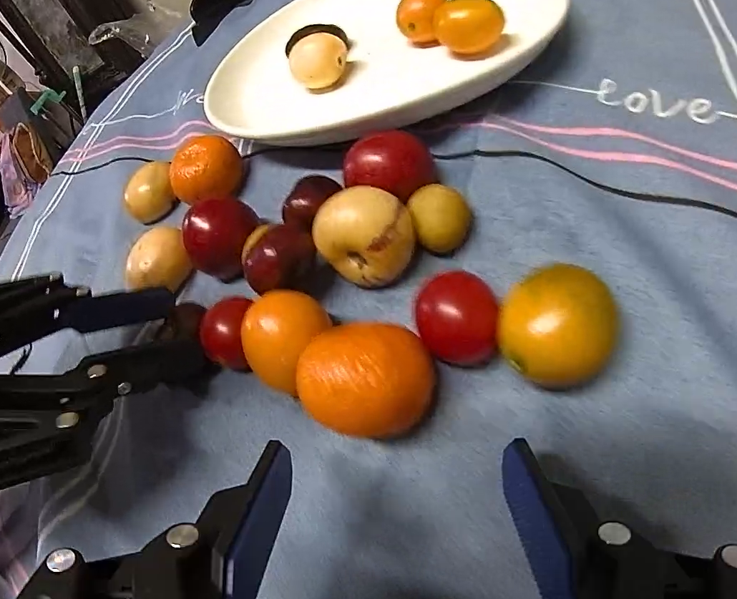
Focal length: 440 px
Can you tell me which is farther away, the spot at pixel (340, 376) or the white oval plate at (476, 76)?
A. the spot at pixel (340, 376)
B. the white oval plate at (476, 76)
B.
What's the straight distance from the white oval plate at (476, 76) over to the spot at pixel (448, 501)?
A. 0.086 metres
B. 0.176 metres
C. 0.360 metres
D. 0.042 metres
B.
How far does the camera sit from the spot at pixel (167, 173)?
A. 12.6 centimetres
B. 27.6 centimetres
B.
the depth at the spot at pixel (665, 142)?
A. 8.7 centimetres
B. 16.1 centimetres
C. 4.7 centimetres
B.
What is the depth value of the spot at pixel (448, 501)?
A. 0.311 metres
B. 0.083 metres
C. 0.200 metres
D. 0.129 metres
D.
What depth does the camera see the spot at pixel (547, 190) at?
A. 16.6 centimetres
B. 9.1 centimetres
A.
